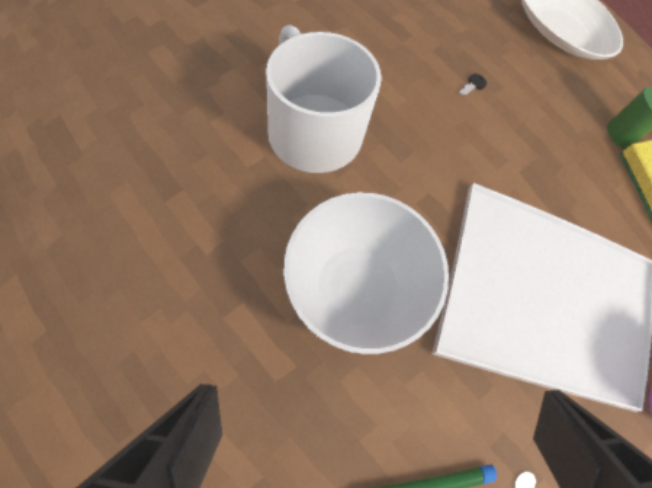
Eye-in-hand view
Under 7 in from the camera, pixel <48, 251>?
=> no
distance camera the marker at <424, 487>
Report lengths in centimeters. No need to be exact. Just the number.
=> 28
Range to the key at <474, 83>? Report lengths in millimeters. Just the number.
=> 413
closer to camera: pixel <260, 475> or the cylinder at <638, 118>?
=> pixel <260, 475>
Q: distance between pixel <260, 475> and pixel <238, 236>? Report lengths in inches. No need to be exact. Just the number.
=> 7
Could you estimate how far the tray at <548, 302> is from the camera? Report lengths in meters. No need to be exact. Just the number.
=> 0.34
